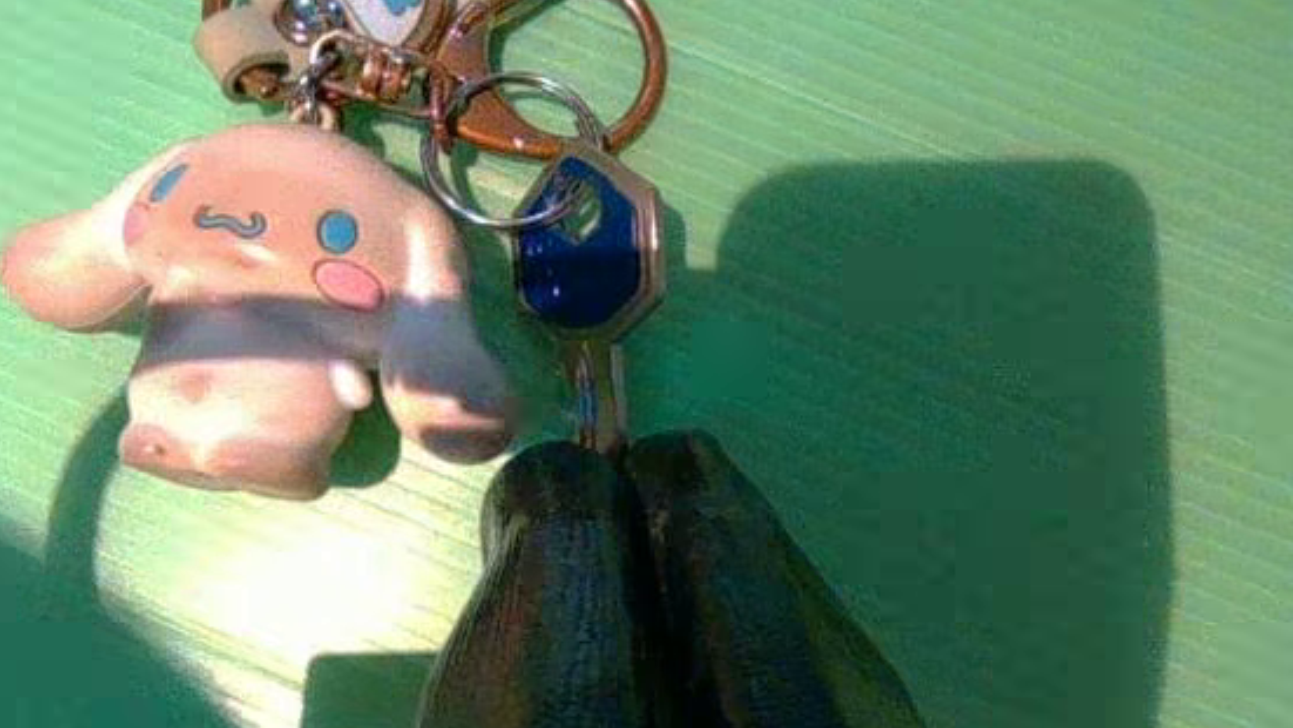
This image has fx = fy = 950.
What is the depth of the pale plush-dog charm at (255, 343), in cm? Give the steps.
True size ~ 4.1 cm
Opposite edges: (190, 143), (307, 500)
Size in the image = sqrt((307 - 190)**2 + (500 - 143)**2) = 376 px
Distance from the camera = focal length * true size / size in the image = 950 * 4.1 / 376 = 10.4 cm
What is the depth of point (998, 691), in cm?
11.1
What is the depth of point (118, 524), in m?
0.12
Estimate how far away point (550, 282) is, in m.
0.10
